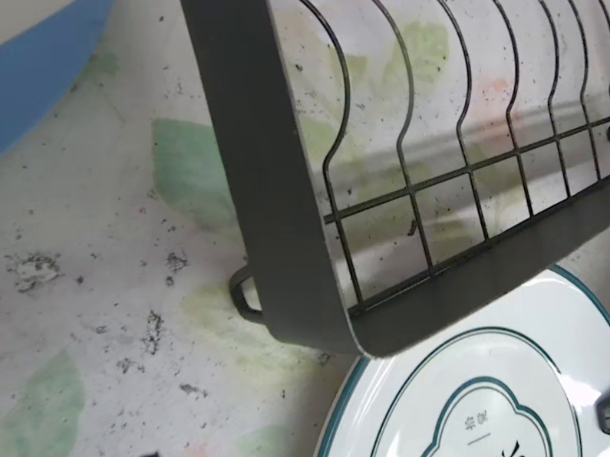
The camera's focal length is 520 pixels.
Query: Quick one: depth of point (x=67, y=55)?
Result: The distance between the lens and point (x=67, y=55) is 16 cm.
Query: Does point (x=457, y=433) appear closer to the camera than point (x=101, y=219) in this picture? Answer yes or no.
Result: no
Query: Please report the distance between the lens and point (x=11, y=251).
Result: From the viewpoint of this photo, point (x=11, y=251) is 17 cm away.
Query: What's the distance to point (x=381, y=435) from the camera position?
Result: Point (x=381, y=435) lies at roughly 21 cm from the camera.
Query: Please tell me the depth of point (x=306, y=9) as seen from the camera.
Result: The distance between the camera and point (x=306, y=9) comes out to 21 cm.
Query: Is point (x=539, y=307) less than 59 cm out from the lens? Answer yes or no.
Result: yes
